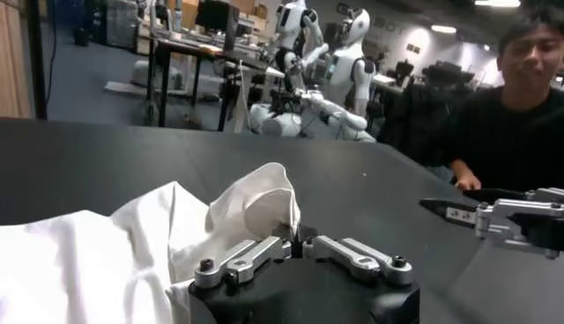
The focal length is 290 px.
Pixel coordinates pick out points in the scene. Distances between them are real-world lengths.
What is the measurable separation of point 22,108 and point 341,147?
1.732m

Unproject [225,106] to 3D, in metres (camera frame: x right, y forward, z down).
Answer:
(-0.486, 2.455, -0.476)

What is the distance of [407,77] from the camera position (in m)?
3.959

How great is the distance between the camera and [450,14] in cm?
579.2

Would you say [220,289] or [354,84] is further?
[354,84]

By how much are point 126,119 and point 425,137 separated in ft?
8.135

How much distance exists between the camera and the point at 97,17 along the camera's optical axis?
16.806ft

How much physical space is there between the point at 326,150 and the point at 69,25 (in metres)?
6.581

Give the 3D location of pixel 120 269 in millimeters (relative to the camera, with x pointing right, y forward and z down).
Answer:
(-144, 254, 94)

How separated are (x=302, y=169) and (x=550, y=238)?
38.4 cm

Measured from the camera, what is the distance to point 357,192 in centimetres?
54.2

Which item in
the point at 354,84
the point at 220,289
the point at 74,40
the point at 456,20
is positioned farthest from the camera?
the point at 456,20

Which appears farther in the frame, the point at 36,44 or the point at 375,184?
the point at 36,44

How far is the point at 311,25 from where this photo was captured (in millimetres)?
2579

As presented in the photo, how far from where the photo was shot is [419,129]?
2.162 meters

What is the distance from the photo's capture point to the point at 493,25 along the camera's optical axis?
214.55 inches

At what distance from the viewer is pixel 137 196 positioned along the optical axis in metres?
0.362
